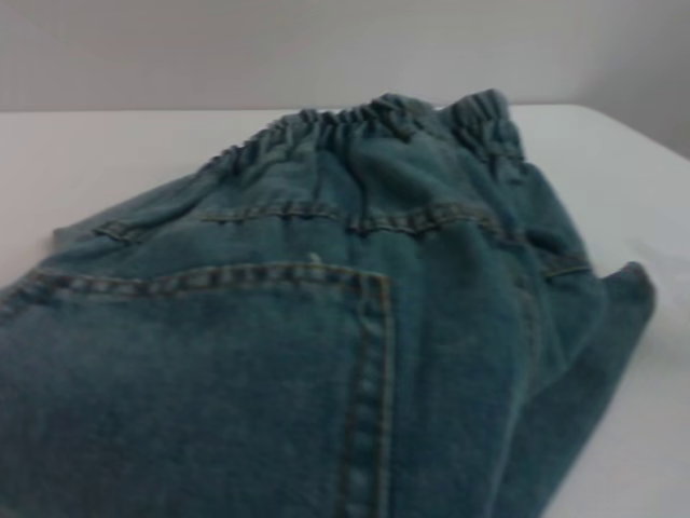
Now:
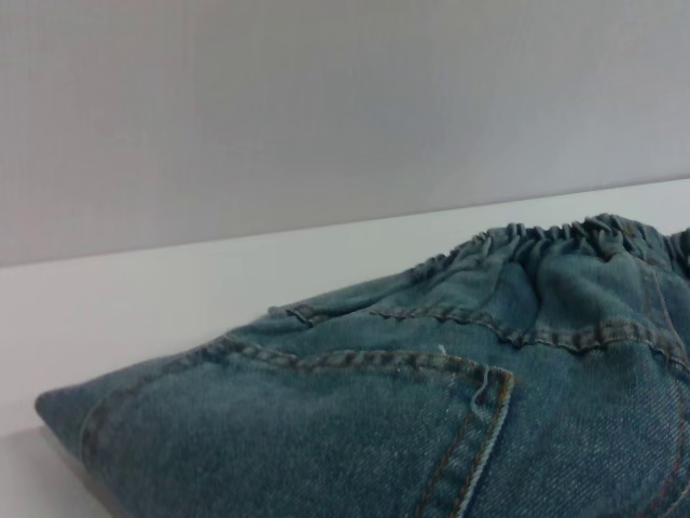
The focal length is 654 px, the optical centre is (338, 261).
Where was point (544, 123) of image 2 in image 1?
[384, 36]
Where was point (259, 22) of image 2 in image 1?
out of view
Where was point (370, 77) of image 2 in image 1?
out of view
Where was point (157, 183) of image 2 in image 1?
out of view
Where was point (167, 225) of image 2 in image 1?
out of view
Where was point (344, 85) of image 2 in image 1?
out of view
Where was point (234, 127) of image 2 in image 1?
out of view
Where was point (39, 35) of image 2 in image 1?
out of view
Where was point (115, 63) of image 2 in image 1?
out of view
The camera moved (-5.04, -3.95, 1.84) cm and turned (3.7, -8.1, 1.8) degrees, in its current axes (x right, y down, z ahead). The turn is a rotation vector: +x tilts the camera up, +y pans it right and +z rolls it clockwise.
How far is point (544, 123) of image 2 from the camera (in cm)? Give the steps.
Match in image 1: (384, 36)
Lens distortion: small
With the camera's turn undone = (384, 36) rotated by (-3.7, 8.1, -1.8) degrees = (470, 76)
Parallax in x = 470 - 544 = -74 px
Pixels from centre = 470 - 338 = 132 px
Depth = (focal length · move right - pixels from centre · move ahead) / parallax = (654 · (-5.04) - 132 · 1.84) / (-74) = (-3296.16 - 242.88) / (-74) = -3539.04 / (-74) = 47.8 cm
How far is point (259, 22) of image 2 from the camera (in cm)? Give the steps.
Match in image 1: out of view, so can't triangulate
Estimated depth ≈ 33.5 cm
